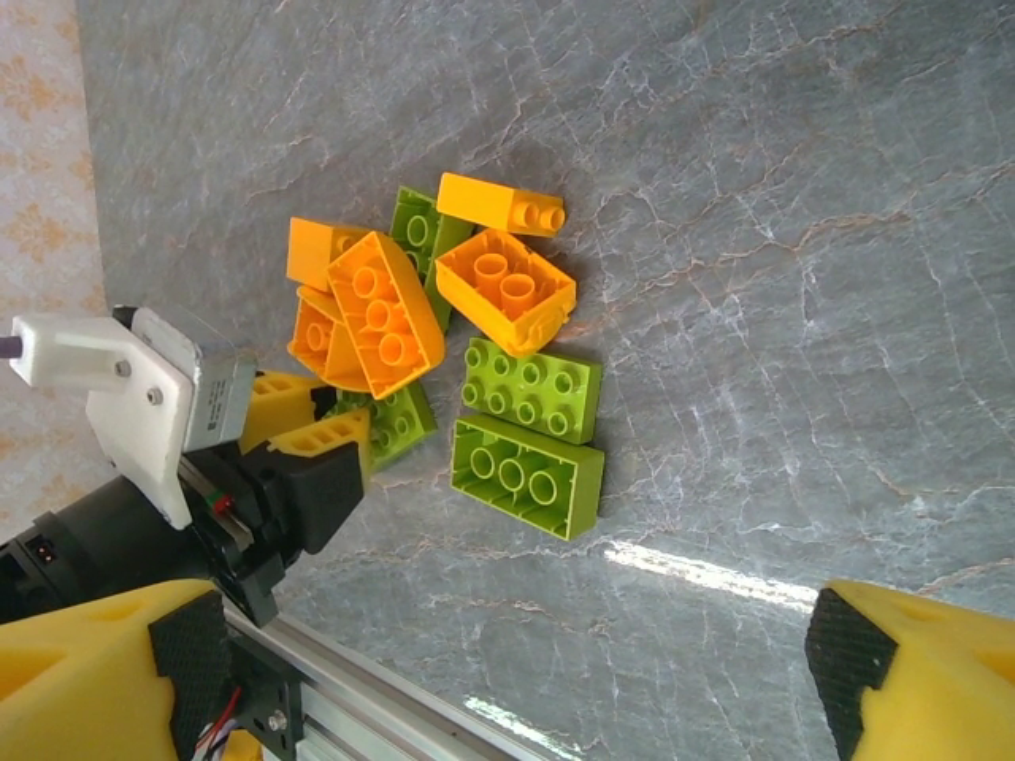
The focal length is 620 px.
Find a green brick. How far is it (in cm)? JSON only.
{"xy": [541, 479], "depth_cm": 24.3}
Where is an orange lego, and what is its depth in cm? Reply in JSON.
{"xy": [516, 297], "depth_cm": 24.0}
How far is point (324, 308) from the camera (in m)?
0.287
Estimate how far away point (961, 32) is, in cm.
16.0
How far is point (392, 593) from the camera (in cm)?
34.4
